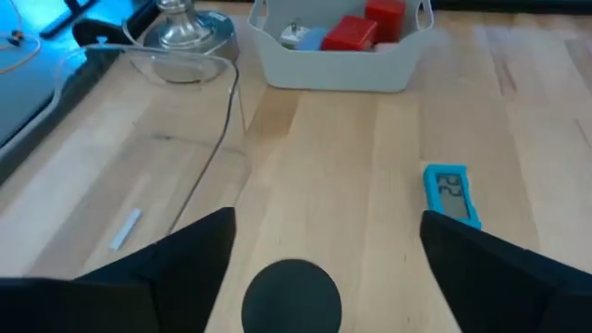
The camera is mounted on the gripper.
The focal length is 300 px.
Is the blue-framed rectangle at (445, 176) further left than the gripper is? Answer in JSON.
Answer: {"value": false}
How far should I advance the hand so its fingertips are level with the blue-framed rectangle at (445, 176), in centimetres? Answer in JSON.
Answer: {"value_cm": 16.0}
